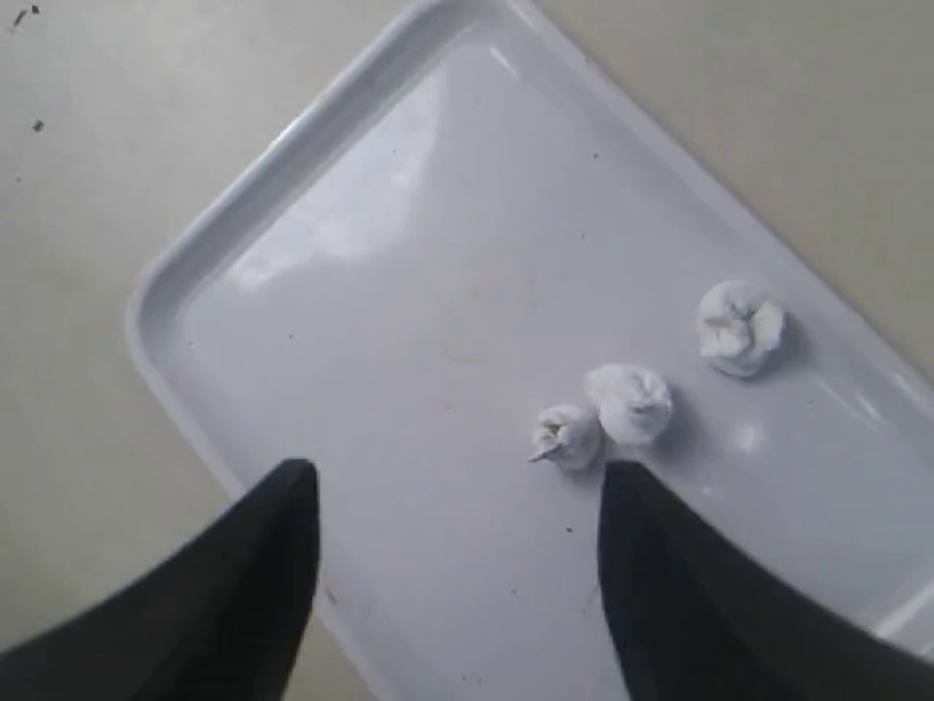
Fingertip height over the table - 12.3 centimetres
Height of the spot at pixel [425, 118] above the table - 0.0 centimetres
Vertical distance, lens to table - 24.1 centimetres
